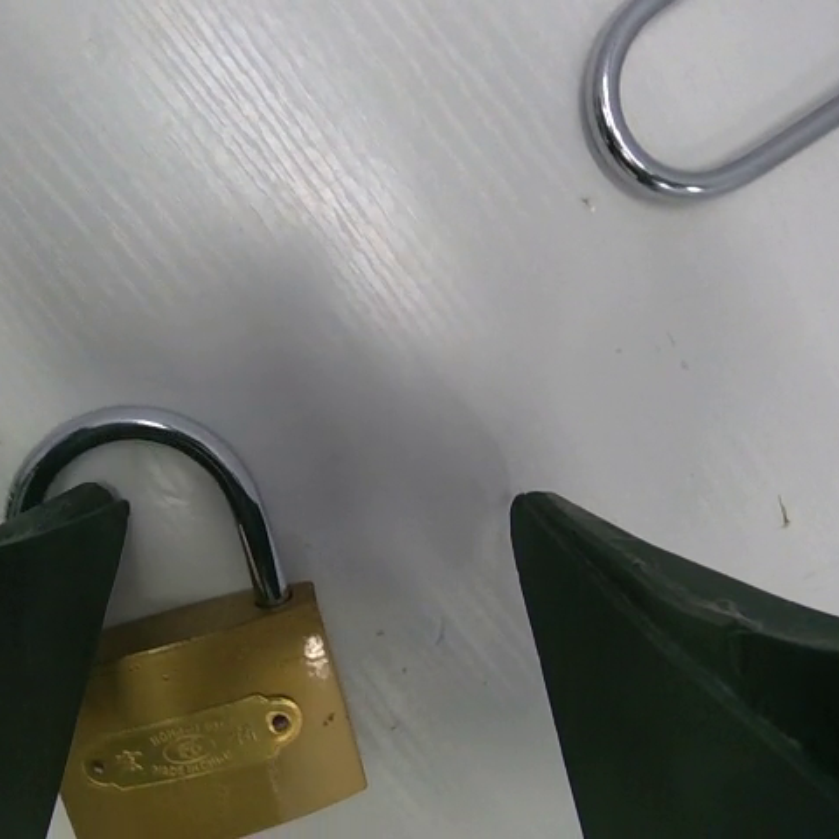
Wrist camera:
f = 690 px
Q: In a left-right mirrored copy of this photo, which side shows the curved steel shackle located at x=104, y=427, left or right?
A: right
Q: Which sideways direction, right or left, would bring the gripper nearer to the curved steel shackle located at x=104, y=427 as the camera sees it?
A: left
